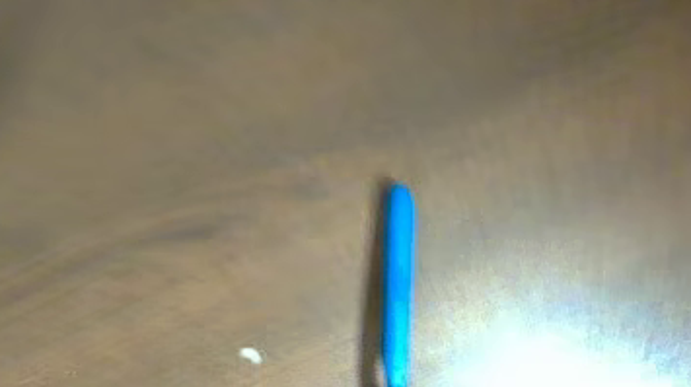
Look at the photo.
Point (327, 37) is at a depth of 0.31 m.
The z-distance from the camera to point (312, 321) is 0.30 m.
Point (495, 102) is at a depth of 0.32 m.
